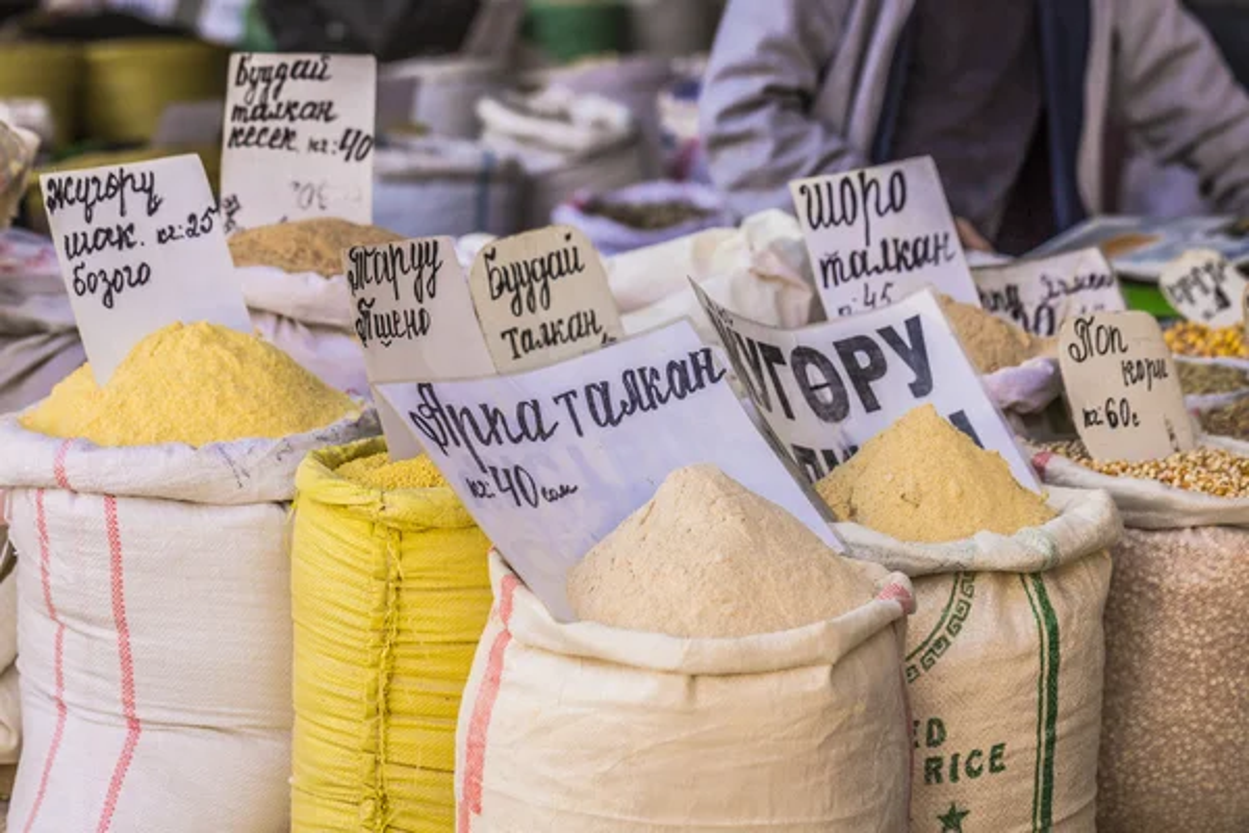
Query: What depth would a depth sensor at the camera report for the handwritten price sign at (298,138)?
Result: about 3.4 metres
Query: Where along the depth axis is the white woven sack at (719,271), counting from the camera?
Result: about 3.5 metres
Query: How much more depth does the sack of beige flour at (307,292) have than the price tag at (592,446)?
Result: about 0.5 metres
Query: More than 6.3 metres between the camera and the pile of yellow powder at (192,394)? True or false?
Result: false
Query: The pile of beige flour at (715,565) — depth?
Result: about 2.5 metres
Query: Identify the one closer to the camera: point (194,375) or point (702,673).
Result: point (702,673)
